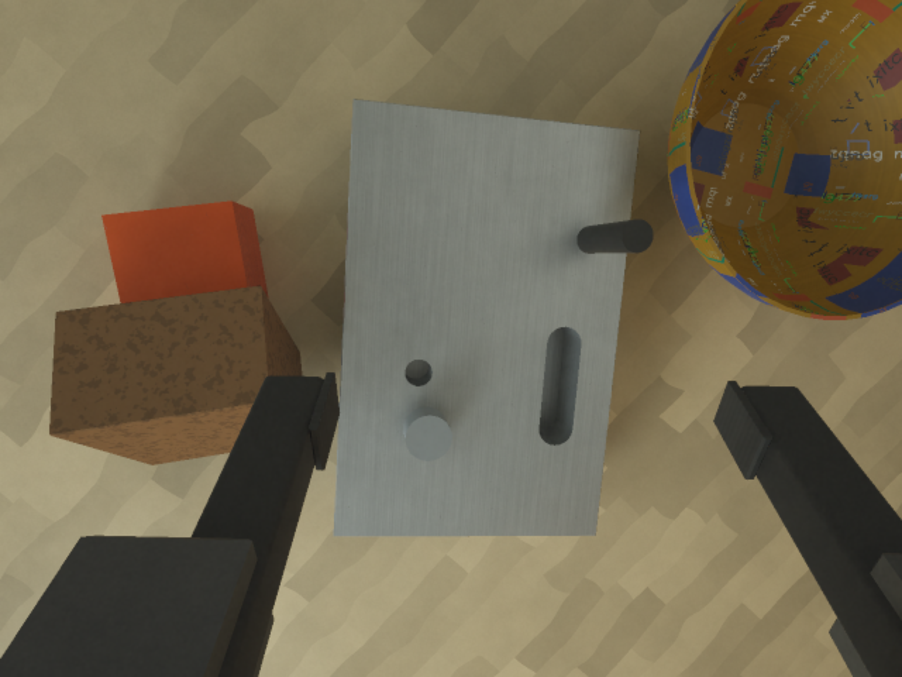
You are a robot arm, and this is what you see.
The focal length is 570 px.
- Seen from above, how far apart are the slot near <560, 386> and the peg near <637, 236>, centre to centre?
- 0.066 metres
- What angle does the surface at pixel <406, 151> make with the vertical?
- 90 deg
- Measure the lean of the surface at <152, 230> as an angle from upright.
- 90 deg
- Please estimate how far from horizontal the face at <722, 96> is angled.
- 45 deg
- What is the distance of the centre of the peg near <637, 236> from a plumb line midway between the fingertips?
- 0.074 metres
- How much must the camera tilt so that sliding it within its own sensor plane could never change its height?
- 11 deg
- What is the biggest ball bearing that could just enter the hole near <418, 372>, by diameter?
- 0.012 metres
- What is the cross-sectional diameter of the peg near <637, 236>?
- 0.012 metres
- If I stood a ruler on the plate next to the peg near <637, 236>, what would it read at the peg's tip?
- 0.045 metres
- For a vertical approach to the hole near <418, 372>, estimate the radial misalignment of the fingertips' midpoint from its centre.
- 0.025 metres
